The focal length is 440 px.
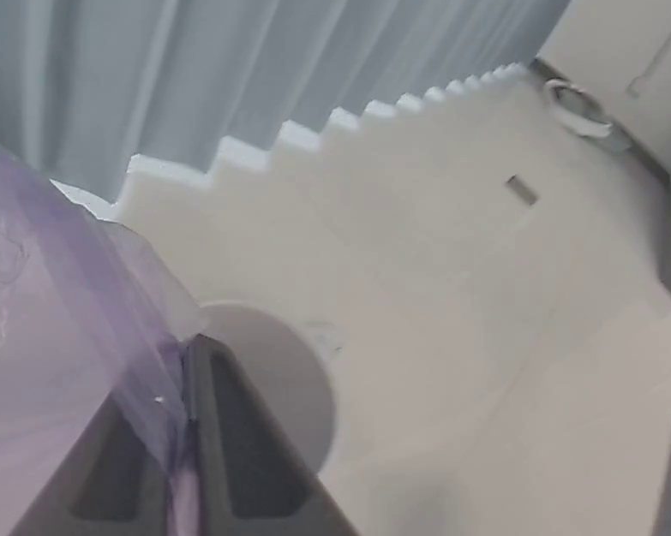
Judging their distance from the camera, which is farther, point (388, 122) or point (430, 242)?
point (388, 122)

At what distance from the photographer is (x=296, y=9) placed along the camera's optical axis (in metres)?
0.71

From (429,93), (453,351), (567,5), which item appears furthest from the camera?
(567,5)

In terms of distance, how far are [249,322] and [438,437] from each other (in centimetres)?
49.6

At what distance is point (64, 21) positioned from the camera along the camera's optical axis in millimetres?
432

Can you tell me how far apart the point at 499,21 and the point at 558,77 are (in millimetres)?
1078

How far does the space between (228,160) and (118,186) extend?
0.31 metres

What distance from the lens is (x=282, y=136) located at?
1.09 meters

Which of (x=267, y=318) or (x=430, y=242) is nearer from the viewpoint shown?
(x=267, y=318)

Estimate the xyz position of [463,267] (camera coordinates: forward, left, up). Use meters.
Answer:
(1.145, -0.309, -0.007)

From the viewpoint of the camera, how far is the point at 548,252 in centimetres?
137.0

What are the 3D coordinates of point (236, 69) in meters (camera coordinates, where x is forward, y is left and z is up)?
(0.670, 0.152, 0.321)

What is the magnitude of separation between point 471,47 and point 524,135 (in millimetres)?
465

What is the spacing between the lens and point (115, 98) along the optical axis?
543mm

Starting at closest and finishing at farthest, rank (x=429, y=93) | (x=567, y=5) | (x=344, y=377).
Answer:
(x=344, y=377), (x=429, y=93), (x=567, y=5)

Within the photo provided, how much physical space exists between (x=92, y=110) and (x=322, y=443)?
53.5 centimetres

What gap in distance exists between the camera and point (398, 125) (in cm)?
139.0

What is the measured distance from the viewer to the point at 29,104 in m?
0.39

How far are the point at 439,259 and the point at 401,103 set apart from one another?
2.066ft

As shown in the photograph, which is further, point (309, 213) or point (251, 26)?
point (309, 213)

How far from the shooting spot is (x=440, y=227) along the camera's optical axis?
3.910 feet

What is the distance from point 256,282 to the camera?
2.728 feet

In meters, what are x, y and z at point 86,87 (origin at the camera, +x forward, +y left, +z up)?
(0.521, 0.346, 0.244)
